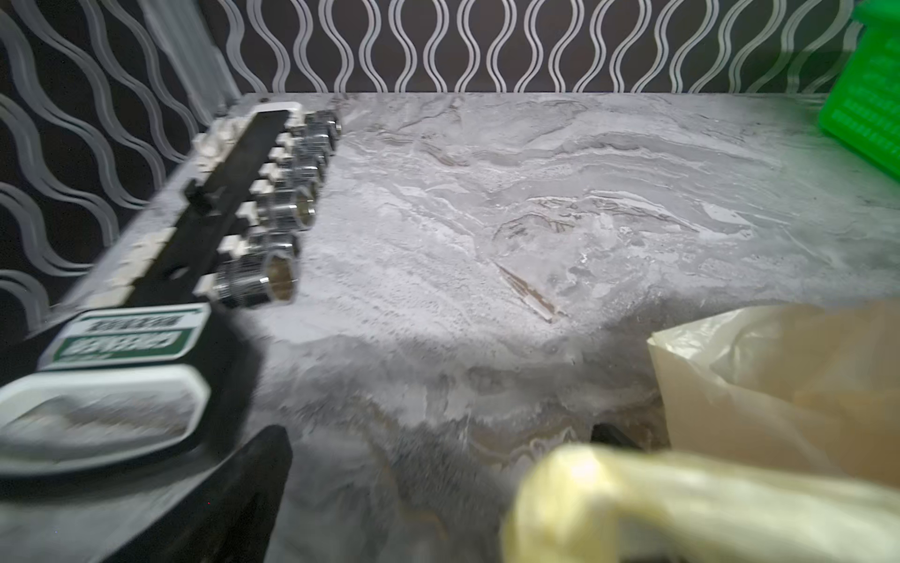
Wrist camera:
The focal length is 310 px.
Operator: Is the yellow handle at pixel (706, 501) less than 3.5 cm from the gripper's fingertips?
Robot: No.
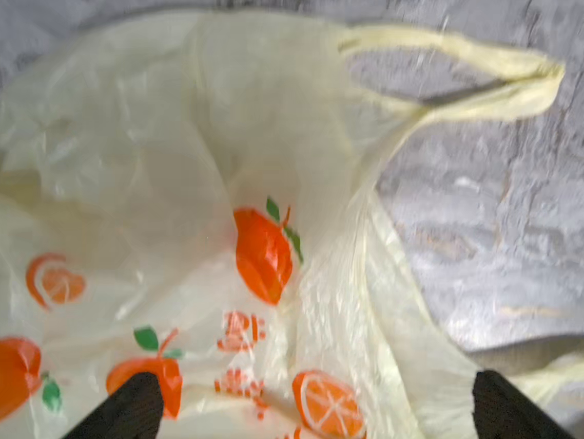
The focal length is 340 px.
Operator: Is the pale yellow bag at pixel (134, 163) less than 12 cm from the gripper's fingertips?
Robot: No.
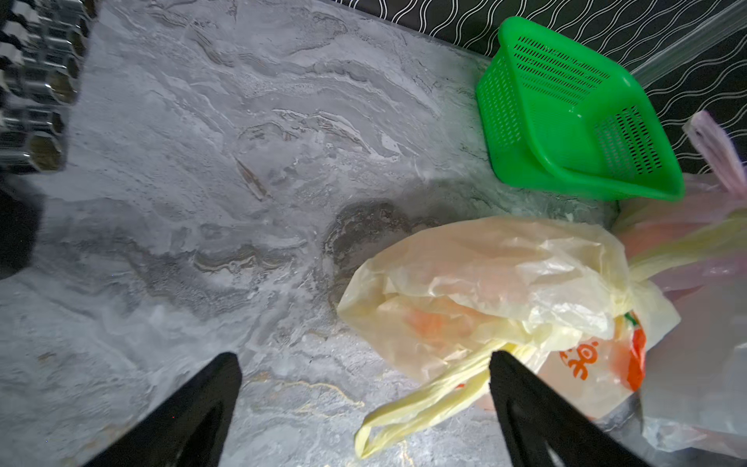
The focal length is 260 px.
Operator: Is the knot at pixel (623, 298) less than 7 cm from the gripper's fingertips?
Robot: No.
